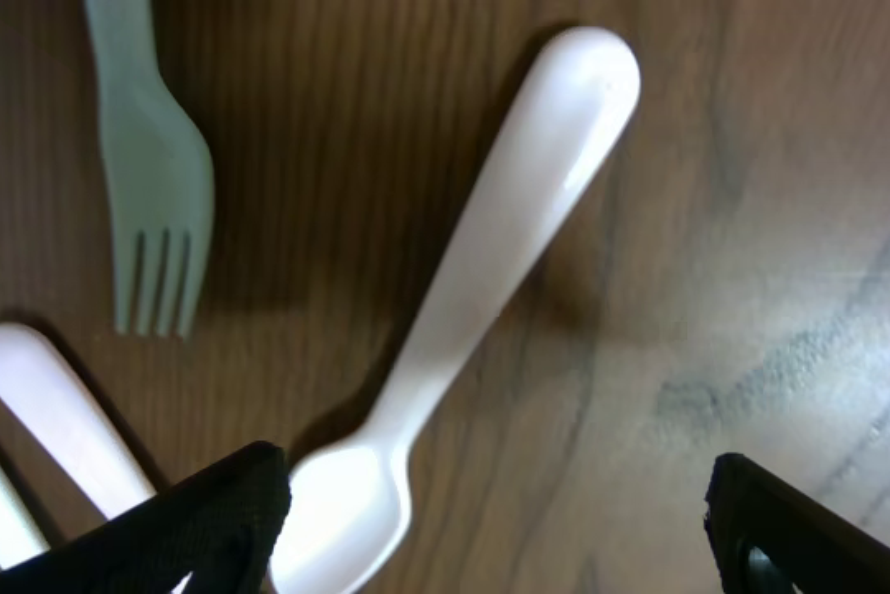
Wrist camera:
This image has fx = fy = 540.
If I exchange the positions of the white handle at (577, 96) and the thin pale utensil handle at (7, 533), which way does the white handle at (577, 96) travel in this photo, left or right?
left

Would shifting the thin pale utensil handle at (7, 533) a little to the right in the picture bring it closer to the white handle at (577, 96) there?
yes

